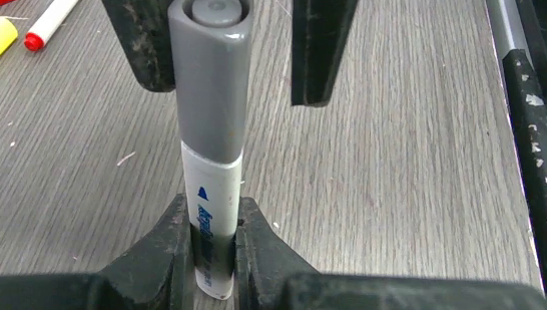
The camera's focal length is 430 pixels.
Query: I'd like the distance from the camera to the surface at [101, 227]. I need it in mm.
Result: Roughly 163mm.
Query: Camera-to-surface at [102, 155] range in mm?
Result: I'd estimate 181mm.
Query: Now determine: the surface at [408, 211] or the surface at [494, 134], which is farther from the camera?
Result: I'd go with the surface at [494, 134].
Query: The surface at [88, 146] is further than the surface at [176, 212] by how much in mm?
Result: Close to 63mm.
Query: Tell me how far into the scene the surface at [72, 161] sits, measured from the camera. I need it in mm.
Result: Its depth is about 177mm.
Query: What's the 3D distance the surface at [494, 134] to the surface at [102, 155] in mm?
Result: roughly 184mm
